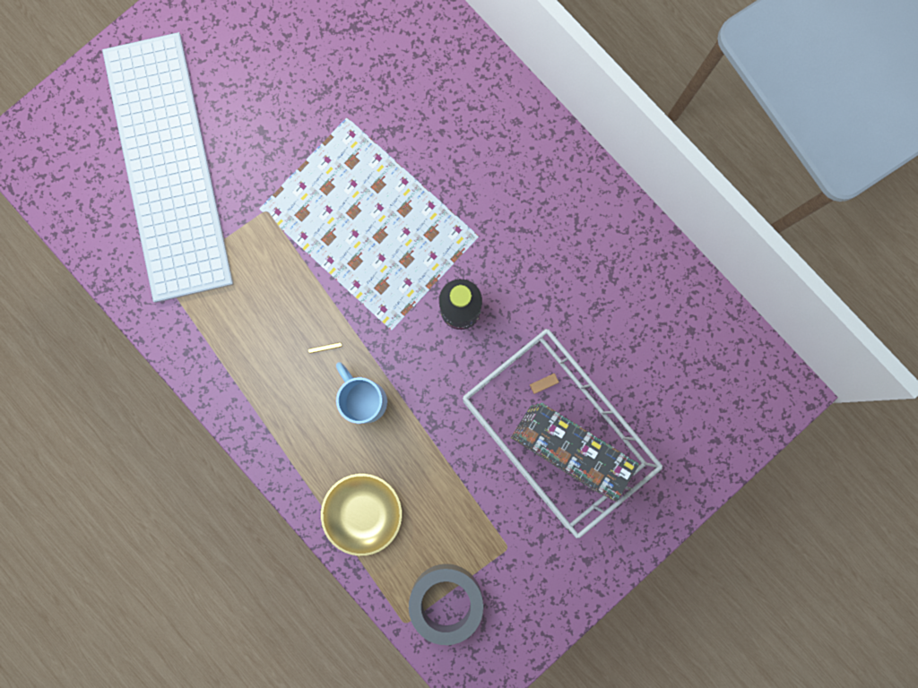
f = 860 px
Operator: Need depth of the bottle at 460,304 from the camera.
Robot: Somewhere near 1.23 meters.
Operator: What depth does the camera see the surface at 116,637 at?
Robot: The camera is 2.06 meters from the surface at 116,637.
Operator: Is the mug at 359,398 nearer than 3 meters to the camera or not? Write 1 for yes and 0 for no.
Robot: 1
